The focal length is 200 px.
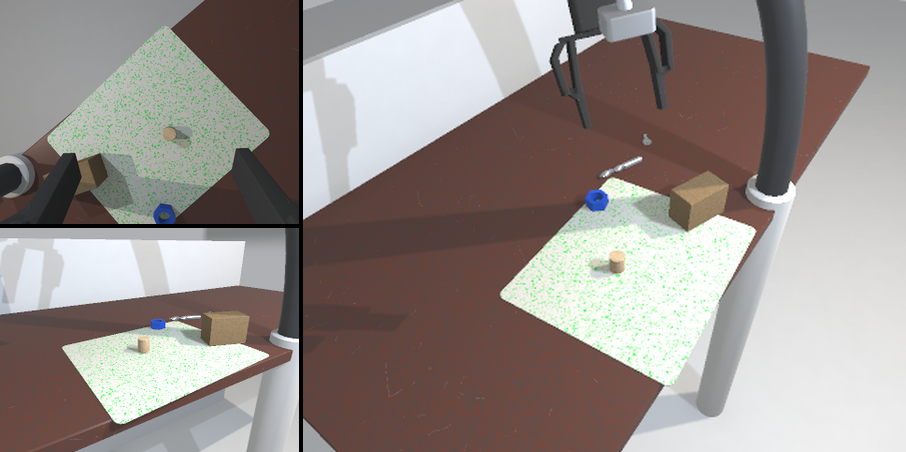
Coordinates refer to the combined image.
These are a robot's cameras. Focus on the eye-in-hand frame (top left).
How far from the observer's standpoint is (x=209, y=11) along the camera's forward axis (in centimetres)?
40.1

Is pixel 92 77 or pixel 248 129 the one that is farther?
pixel 92 77

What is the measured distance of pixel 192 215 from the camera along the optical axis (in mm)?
401

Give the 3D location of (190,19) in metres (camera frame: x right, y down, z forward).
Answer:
(0.084, -0.189, 0.404)

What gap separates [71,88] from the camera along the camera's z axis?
1356 millimetres

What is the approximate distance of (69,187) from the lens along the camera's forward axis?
10.3 centimetres

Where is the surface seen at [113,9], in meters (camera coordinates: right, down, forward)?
(-0.242, -0.690, 1.333)

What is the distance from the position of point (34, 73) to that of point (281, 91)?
1.47 metres

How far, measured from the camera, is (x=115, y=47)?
4.365 ft

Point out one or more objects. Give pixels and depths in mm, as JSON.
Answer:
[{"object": "box", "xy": [90, 173], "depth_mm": 351}, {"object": "cylinder", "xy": [169, 133], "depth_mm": 374}, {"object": "nut", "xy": [164, 222], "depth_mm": 394}]

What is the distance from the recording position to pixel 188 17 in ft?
1.33

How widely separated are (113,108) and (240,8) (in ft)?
1.07

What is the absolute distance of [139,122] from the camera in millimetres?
411

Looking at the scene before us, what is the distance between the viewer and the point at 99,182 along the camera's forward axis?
0.37 meters

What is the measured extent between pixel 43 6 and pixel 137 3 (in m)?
0.66

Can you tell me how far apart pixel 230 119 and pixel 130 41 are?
1.09 metres

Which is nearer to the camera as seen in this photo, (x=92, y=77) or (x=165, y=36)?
(x=165, y=36)
